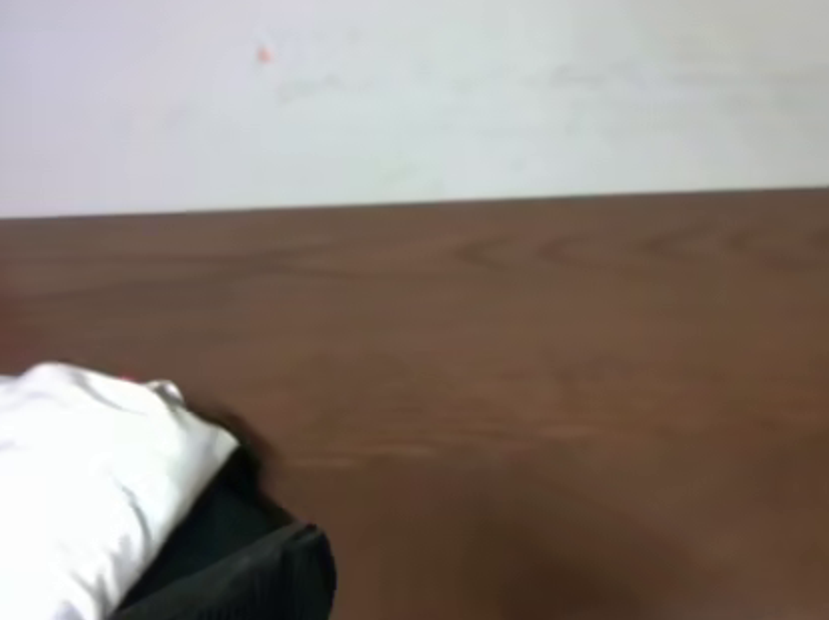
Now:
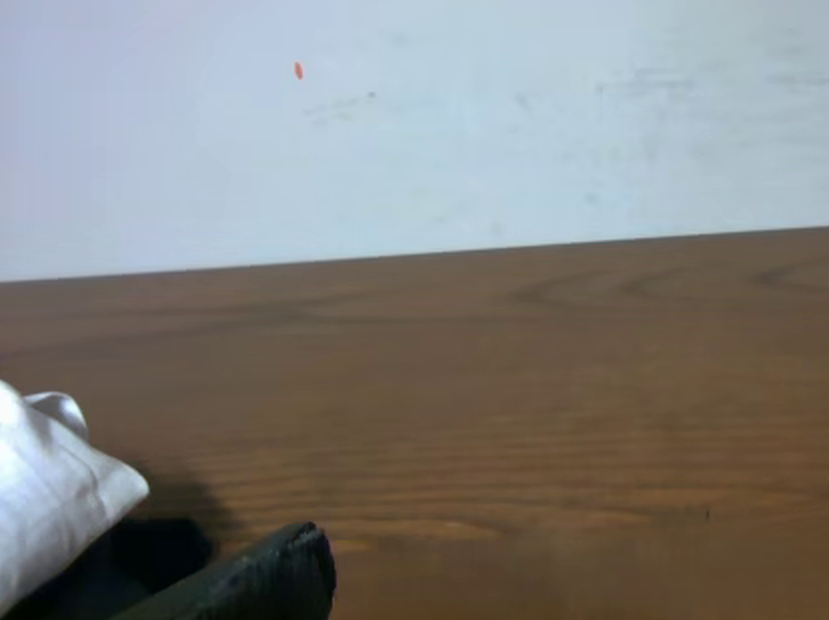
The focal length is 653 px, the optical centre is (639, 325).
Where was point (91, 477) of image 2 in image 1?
[209, 440]
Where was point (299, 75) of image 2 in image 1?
[267, 59]
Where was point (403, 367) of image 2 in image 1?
[372, 320]
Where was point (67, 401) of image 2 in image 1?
[169, 385]
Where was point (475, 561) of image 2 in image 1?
[437, 473]
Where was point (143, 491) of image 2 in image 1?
[235, 444]
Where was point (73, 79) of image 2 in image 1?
[49, 47]
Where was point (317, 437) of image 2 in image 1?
[315, 379]
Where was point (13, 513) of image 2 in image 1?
[177, 467]
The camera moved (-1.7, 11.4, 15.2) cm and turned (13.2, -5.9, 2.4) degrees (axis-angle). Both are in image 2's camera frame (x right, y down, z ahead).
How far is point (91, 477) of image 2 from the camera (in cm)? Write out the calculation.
In image 1: (209, 440)
Lens distortion: too large to triangulate
Depth by eye ≈ 23.0 cm
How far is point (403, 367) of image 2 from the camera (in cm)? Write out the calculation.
In image 1: (372, 320)
Lens distortion: small
Without the rotation = (372, 320) rotated by (-13.2, 5.9, -2.4) degrees = (445, 480)
Disparity in y = 480 - 367 = 113 px
Pixels from centre = 480 - 325 = 155 px
Depth = (focal length * move down - pixels from centre * move ahead) / disparity = (653 * 11.4 - 155 * 15.2) / 113 = (7444.2 - 2356) / 113 = 5088.2 / 113 = 45.0 cm
